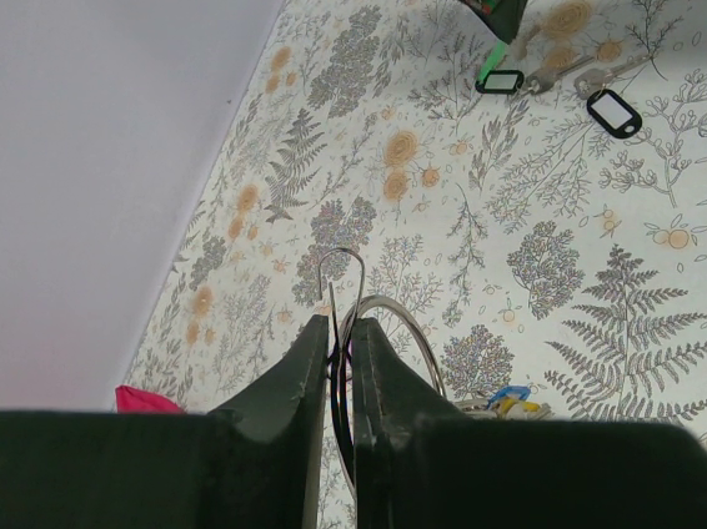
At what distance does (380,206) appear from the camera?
48.6cm

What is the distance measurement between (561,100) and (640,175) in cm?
9.5

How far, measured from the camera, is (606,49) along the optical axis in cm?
38.3

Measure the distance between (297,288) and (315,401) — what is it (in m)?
0.446

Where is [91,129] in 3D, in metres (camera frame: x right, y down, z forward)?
(-0.337, -0.174, 0.618)

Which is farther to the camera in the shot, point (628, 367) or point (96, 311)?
point (96, 311)

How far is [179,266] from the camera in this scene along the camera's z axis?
695mm

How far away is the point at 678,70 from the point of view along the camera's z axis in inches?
13.56

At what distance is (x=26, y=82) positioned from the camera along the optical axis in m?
0.559

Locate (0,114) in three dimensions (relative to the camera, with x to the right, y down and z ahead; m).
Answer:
(-0.404, -0.172, 0.547)

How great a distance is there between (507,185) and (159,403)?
0.489 m

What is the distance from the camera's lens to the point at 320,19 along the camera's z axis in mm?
654

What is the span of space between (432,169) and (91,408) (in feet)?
1.983

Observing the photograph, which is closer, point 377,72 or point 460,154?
point 460,154

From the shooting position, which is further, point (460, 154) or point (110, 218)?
point (110, 218)

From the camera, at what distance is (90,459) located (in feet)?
0.103

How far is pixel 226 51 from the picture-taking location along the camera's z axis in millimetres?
721

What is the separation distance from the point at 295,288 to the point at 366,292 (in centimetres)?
9.8

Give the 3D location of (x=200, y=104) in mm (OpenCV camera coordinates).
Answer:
(-226, -237, 714)

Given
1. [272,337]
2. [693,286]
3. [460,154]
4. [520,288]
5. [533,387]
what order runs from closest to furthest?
1. [693,286]
2. [533,387]
3. [520,288]
4. [460,154]
5. [272,337]

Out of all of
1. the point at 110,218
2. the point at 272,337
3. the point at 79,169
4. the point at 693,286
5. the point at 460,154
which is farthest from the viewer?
the point at 110,218

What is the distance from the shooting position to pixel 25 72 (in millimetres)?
555
